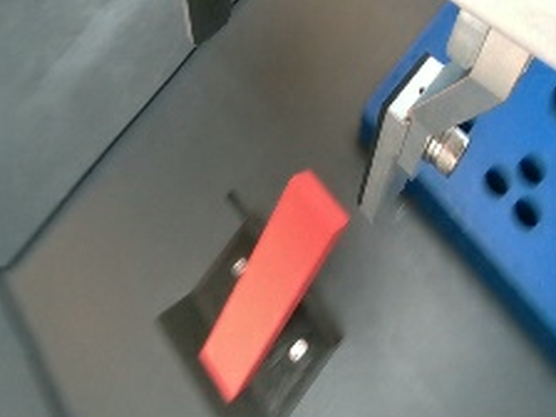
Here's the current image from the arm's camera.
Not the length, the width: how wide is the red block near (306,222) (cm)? 4.5 centimeters
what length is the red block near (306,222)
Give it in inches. 6.1 inches
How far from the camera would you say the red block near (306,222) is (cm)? 25.7 centimeters
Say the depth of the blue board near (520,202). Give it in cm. 29.9 centimeters
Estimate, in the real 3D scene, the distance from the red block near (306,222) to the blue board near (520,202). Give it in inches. 6.9 inches
